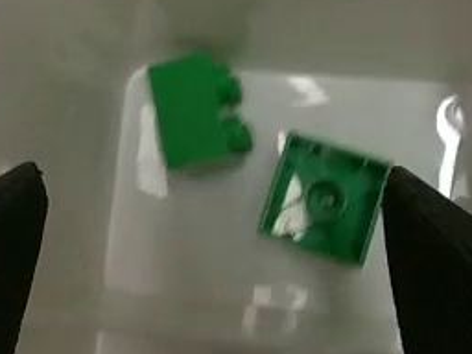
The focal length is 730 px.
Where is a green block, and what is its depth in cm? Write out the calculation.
Position in the image: (321, 211)
Opposite edges: (309, 251), (341, 149)
Apparent size = sqrt((341 - 309)^2 + (251 - 149)^2) = 107 px
Physical size ≈ 3.2 cm
Depth = focal length * physical size / apparent size = 730 * 3.2 / 107 = 21.8 cm
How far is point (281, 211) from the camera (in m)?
0.217
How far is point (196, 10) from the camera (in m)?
0.194
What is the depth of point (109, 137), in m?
0.241
